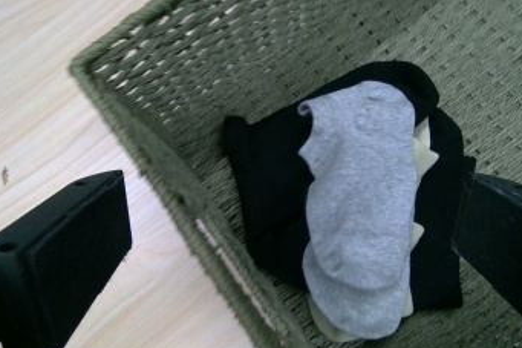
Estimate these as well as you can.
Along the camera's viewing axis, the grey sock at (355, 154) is 8 in out.
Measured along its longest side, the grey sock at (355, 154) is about 6 in.
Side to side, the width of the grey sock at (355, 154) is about 3 in.
